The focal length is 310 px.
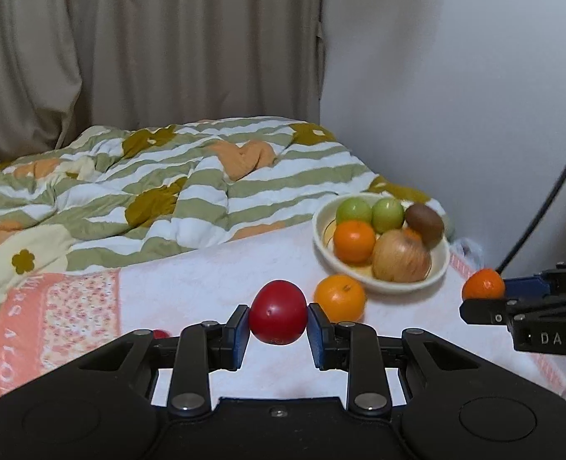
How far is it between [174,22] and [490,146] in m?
1.298

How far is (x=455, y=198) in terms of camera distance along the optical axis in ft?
2.905

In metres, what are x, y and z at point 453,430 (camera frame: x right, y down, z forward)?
(0.034, 0.039, 0.045)

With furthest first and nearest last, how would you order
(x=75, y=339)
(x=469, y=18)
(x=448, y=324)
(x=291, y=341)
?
1. (x=469, y=18)
2. (x=448, y=324)
3. (x=75, y=339)
4. (x=291, y=341)

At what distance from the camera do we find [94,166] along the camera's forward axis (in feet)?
3.066

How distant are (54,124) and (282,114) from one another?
1.140 m

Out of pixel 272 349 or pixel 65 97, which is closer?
pixel 272 349

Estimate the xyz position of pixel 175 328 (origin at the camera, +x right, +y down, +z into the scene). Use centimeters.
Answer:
(-11.8, 10.7, 31.5)

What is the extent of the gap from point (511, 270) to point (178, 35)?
153.6cm

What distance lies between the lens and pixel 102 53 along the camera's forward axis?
3.230ft

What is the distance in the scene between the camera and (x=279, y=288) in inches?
6.07

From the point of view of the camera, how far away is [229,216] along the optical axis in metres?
0.797

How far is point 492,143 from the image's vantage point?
708 mm

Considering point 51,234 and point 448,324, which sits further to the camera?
point 51,234

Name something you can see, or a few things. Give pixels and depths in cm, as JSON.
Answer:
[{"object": "red tomato", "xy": [277, 311], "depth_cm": 14.3}]

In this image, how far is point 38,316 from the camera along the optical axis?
0.957 feet

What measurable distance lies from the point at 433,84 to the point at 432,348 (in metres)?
1.002

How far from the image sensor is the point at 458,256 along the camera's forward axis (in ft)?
1.376
